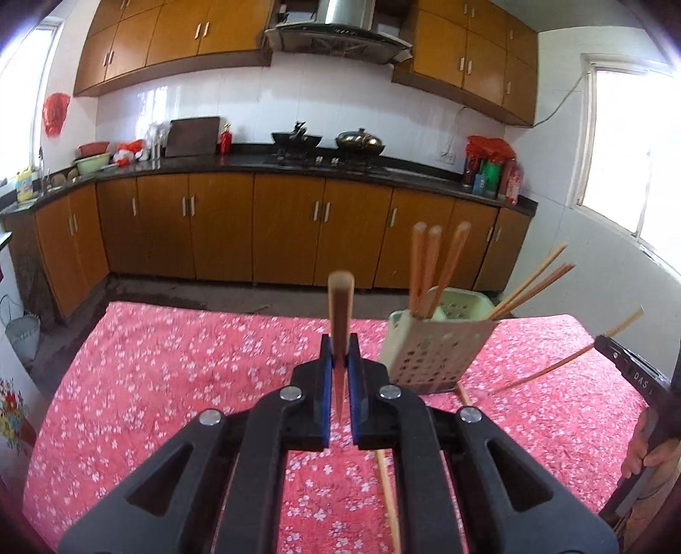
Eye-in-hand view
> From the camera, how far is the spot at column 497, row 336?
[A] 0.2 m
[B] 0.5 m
B
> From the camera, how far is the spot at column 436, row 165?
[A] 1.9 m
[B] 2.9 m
A
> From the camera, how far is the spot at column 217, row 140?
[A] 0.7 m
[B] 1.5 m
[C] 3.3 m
B
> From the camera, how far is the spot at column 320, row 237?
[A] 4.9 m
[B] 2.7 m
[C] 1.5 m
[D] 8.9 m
C
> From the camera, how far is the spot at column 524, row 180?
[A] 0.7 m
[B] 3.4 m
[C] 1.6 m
C
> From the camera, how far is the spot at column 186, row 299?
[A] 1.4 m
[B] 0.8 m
A
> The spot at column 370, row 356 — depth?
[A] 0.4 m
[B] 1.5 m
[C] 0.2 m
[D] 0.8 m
A
